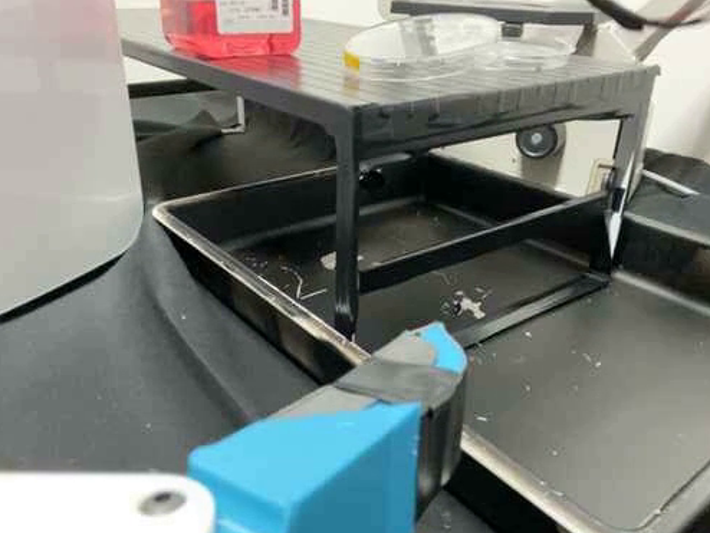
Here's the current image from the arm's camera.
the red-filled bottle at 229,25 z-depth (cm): 39.1
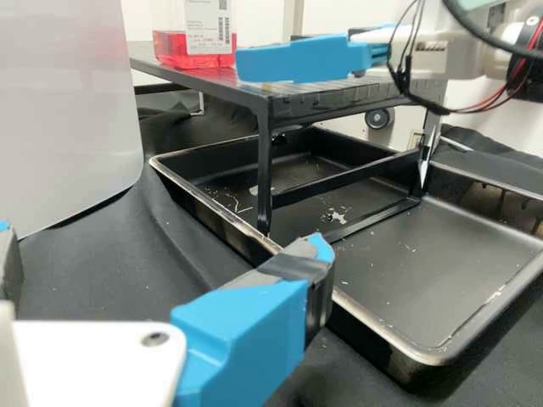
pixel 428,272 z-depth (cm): 34.9
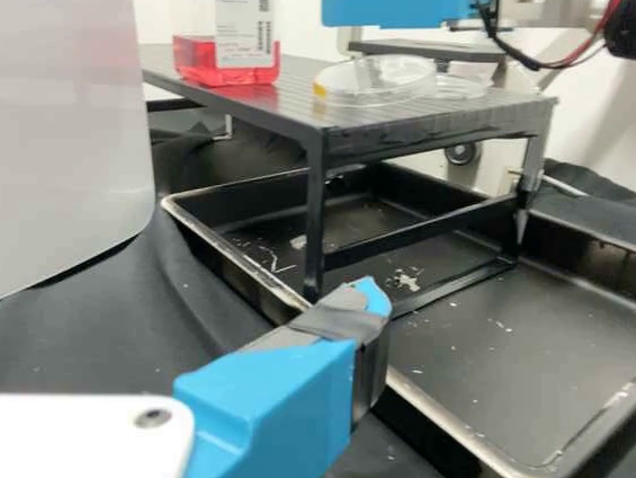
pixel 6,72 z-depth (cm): 33.7
